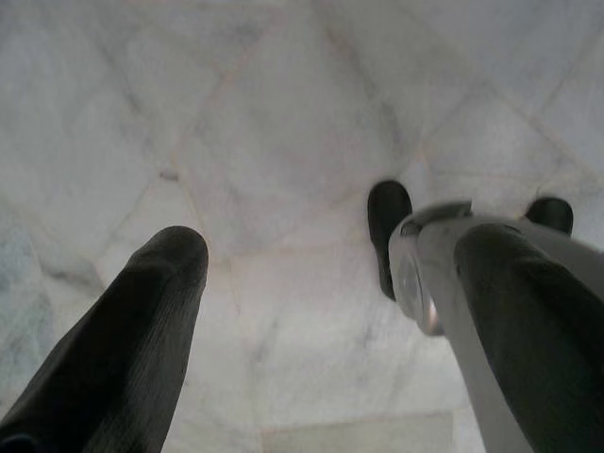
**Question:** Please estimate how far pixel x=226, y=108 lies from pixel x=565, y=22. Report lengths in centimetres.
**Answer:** About 51.4 cm

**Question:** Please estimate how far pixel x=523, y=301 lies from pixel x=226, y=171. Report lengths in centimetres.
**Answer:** About 55.3 cm

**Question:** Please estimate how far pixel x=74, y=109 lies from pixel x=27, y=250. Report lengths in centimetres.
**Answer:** About 24.4 cm

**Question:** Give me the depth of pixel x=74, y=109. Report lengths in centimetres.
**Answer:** About 59.1 cm

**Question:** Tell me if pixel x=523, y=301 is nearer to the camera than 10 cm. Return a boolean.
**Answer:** True

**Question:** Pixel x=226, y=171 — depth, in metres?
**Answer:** About 0.593 m

